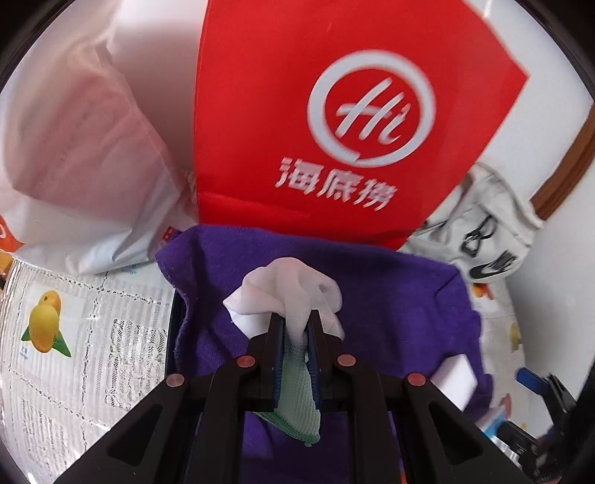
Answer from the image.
I'd like the distance from the camera to pixel (250, 398).
[1] 6 centimeters [2] 3 centimeters
1
Roughly how far is pixel (455, 257) from pixel (106, 311) in the actual scene?
[1] 11 centimeters [2] 20 centimeters [3] 39 centimeters [4] 76 centimeters
3
Give me the range from the camera to pixel (106, 311).
[1] 15 centimeters [2] 26 centimeters [3] 47 centimeters
1
I want to know how far pixel (380, 201) is from the camera.
[1] 32 centimeters [2] 18 centimeters
2
